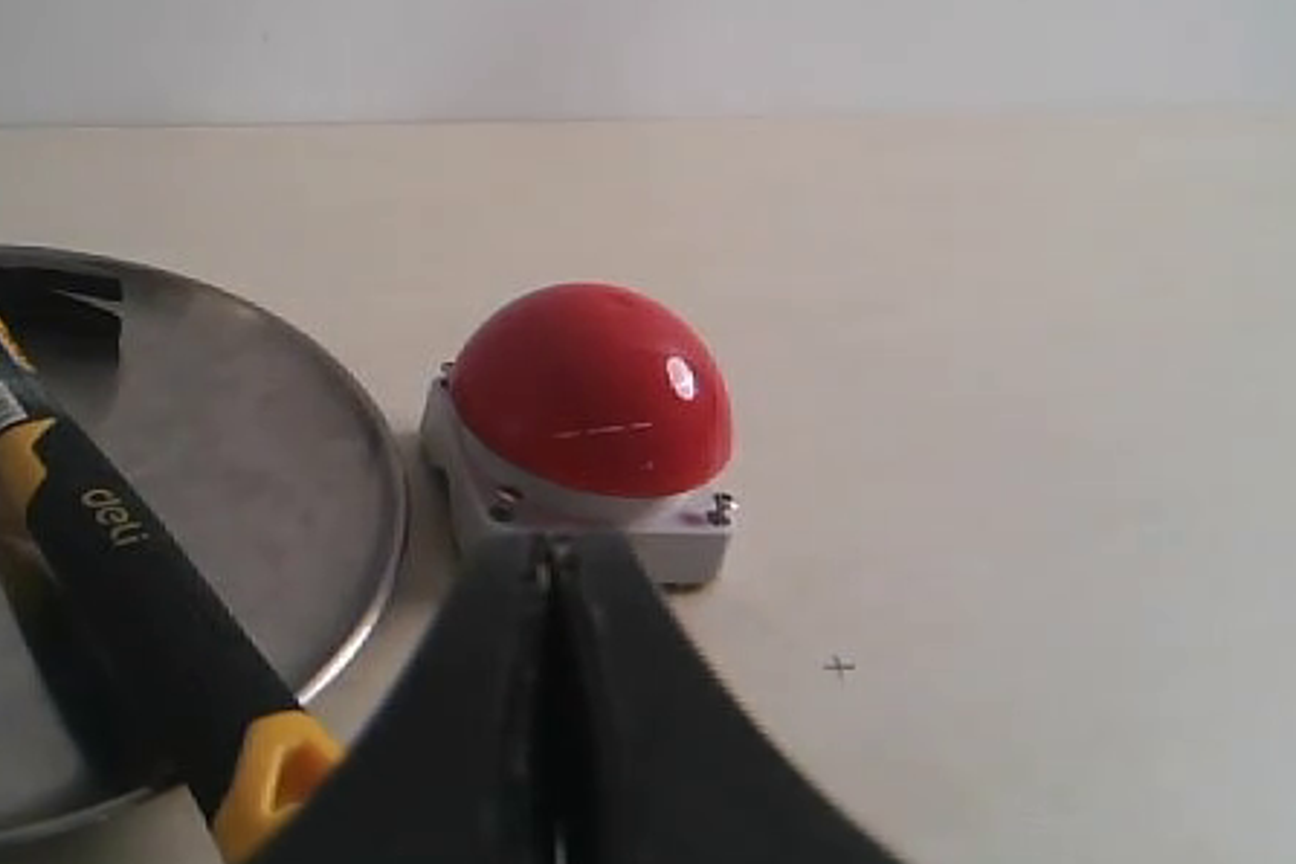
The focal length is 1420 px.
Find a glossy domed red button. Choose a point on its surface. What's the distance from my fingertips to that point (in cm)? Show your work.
Where the fingertips would meet: at (550, 638), depth ~ 12.0 cm
Glossy domed red button: at (584, 381), depth ~ 43.9 cm
Forward = object depth - fingertip depth = 43.9 - 12.0 = 31.9 cm
Right of the fingertips ~ 1.5 cm
Down from the fingertips ~ 0.6 cm
Straight-line distance = sqrt(forward**2 + right**2 + down**2) = sqrt(31.9**2 + 1.5**2 + 0.6**2) = 31.9 cm
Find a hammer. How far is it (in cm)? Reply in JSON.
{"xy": [250, 755], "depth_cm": 31.0}
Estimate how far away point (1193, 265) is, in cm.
74.4
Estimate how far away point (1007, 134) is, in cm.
87.3
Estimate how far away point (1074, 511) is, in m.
0.526
